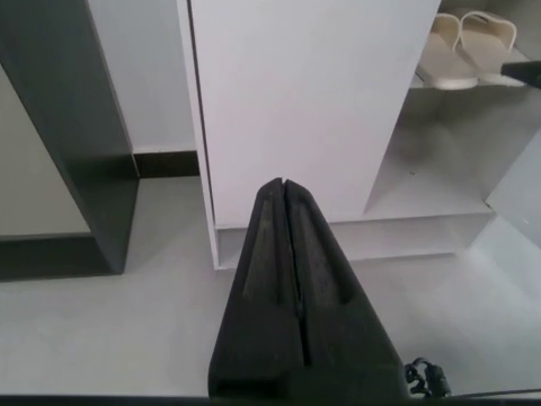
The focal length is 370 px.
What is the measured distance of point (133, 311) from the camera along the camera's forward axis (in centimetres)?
60.8

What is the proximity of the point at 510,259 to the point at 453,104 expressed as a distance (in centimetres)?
31.3

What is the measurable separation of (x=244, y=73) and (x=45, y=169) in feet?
0.921

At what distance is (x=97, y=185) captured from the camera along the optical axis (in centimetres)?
56.1

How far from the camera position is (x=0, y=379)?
0.528 m

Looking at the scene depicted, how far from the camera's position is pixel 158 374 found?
546 millimetres

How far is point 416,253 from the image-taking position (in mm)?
675

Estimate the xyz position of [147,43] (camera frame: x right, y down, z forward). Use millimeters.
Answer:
(-209, -270, 612)

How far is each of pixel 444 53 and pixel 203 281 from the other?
51.4 centimetres

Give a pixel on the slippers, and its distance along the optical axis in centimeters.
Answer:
(469,45), 51.8 centimeters

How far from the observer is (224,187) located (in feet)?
1.661

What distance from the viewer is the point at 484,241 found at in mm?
721

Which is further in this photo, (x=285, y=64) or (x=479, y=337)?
(x=479, y=337)

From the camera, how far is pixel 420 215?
1.954 ft

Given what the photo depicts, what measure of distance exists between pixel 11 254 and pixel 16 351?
0.173 meters

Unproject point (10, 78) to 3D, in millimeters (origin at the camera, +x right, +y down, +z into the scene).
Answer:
(-263, -126, 357)

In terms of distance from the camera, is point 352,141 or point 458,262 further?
point 458,262

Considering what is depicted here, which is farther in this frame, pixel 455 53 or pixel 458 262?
pixel 458 262
